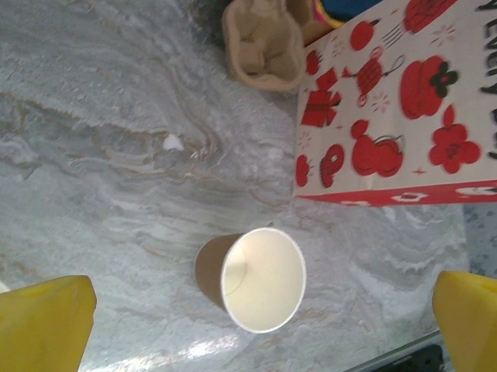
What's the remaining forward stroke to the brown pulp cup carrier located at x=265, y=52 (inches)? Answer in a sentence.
For the fingertips to be even with the brown pulp cup carrier located at x=265, y=52, the arm must advance 15.1 in.
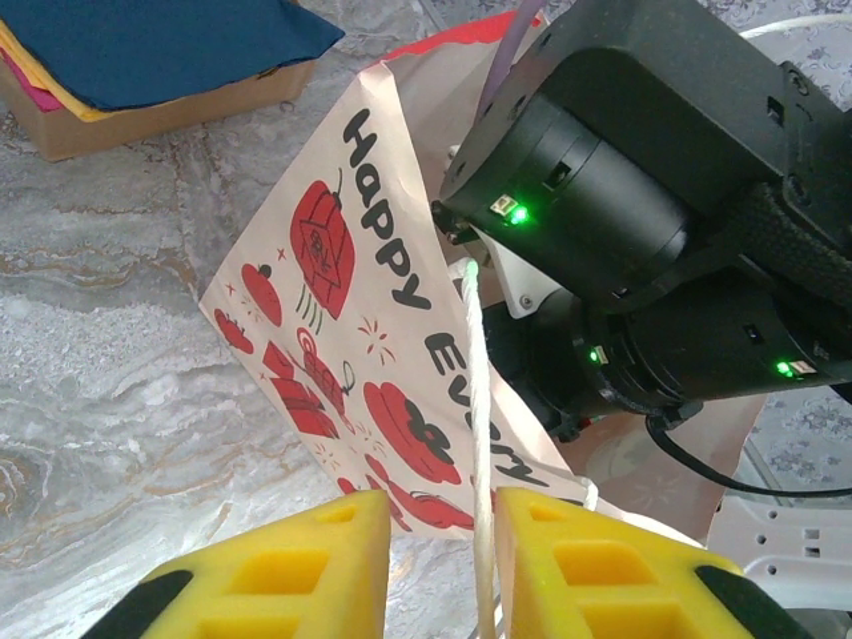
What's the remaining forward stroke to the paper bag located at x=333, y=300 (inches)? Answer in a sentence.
For the fingertips to be even with the paper bag located at x=333, y=300, the arm must advance 5.3 in.
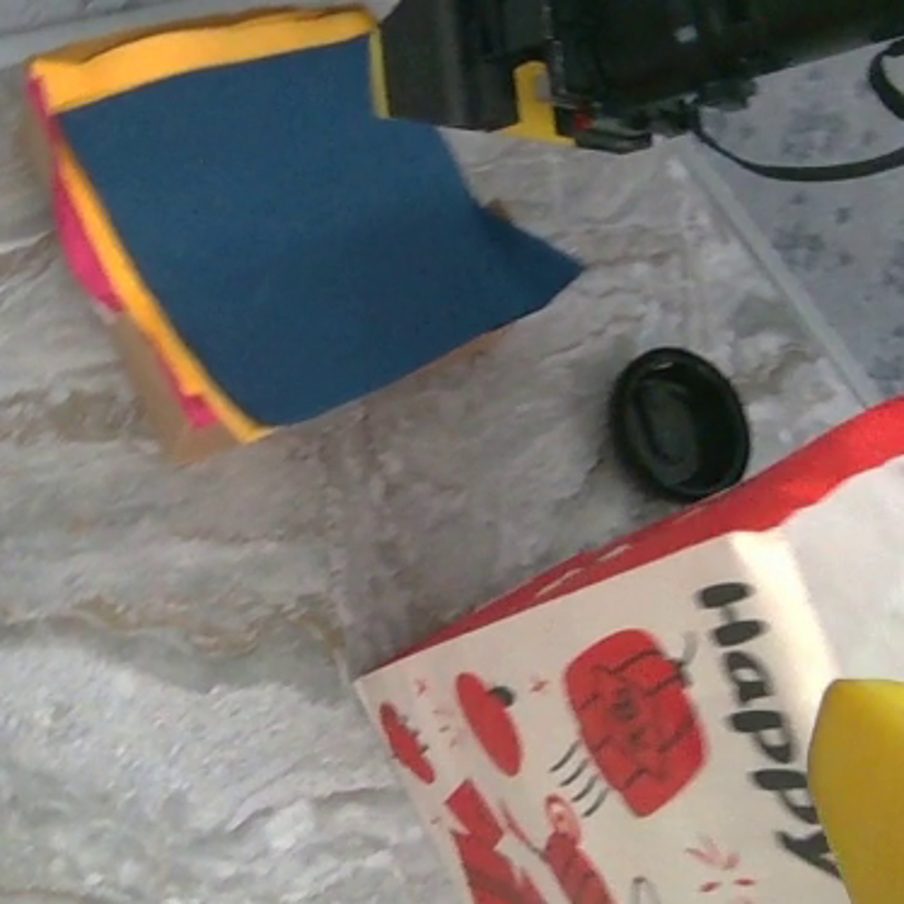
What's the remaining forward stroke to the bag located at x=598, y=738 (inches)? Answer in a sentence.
For the fingertips to be even with the bag located at x=598, y=738, the arm must advance 5.4 in.
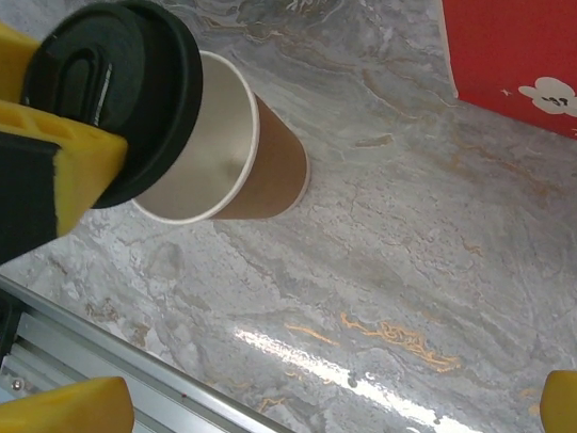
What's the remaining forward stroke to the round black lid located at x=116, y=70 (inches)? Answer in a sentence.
For the fingertips to be even with the round black lid located at x=116, y=70, the arm must advance 4.0 in.
